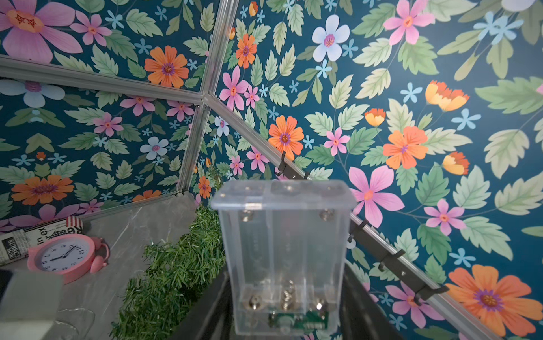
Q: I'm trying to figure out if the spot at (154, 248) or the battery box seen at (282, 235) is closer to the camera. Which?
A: The battery box seen at (282, 235)
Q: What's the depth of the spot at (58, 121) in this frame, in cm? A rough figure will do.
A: 46 cm
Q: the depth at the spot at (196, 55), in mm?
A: 595 mm
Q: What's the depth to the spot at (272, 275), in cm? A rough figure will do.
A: 8 cm
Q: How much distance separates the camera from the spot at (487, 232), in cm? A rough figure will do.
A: 31 cm
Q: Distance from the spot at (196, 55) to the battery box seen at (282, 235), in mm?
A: 682 mm
